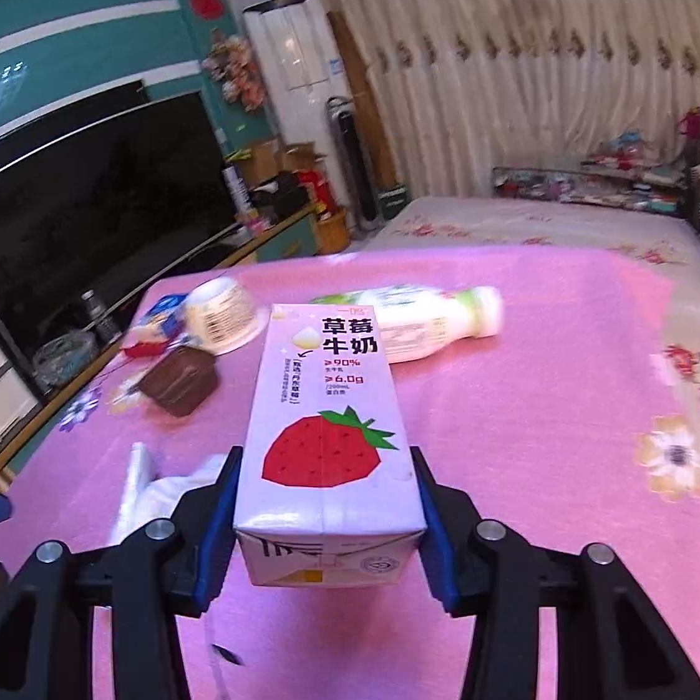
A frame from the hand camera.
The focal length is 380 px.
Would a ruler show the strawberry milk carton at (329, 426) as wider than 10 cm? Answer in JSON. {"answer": false}
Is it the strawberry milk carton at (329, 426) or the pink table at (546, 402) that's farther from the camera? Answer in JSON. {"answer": "pink table"}
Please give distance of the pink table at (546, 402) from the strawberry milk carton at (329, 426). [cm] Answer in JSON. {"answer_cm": 18.5}
